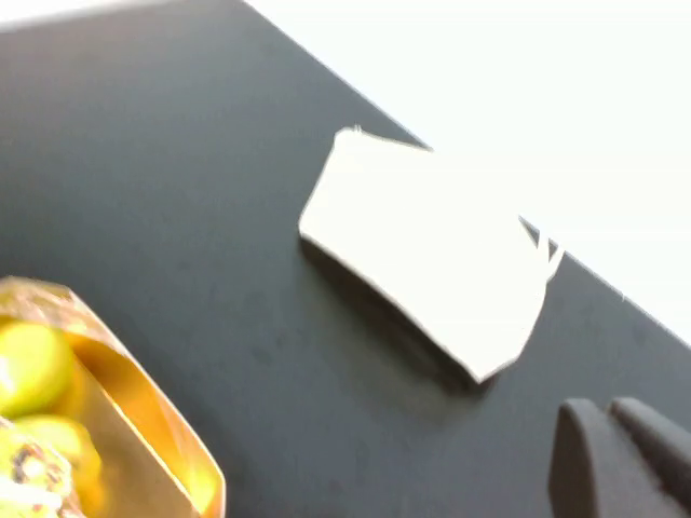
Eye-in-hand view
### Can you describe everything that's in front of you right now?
A washed-out white object with thin strands or loops at its ends lies on a dark surface. At the lower left there is an open container with yellow, rounded things inside, and dark gripper fingers show at the lower right. A bright white area fills the upper right.

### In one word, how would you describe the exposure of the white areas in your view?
Overexposed

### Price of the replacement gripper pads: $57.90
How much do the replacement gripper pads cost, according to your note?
The replacement gripper pads cost $57.90.

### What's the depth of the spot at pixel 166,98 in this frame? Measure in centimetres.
about 61.5 cm

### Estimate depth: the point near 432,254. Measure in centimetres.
about 49.9 cm

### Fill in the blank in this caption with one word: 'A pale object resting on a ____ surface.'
Dark

